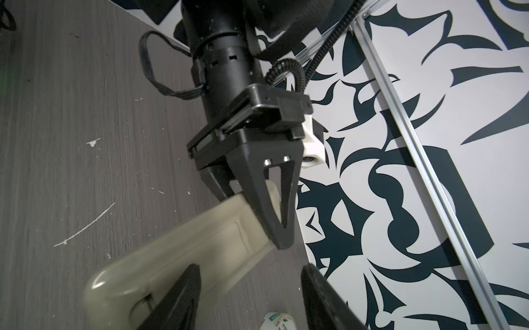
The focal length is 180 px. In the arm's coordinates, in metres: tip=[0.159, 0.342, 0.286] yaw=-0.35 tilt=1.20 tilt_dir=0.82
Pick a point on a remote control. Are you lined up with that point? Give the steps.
Remote control: pixel (200, 251)
Spot straight below the gripper: (222, 275)
Offset right in the picture: about -0.015 m
Offset up in the picture: about 0.010 m
Picture right, in the arm's axes = (cos(yaw), sin(yaw)) = (cos(-0.35), sin(-0.35)) = (0.939, -0.343)
Picture up, in the arm's axes = (-sin(yaw), cos(yaw)) = (0.343, 0.939)
Move = offset right * picture right + offset up * picture up = -0.015 * (0.939, -0.343) + 0.010 * (0.343, 0.939) = (-0.011, 0.015) m
Target = tip + move = (0.159, 0.342) + (-0.011, 0.015) = (0.148, 0.357) m
Length of the move = sqrt((-0.011)^2 + 0.015^2) = 0.019 m
Lined up (within 0.02 m)? 0.019 < 0.02, so yes
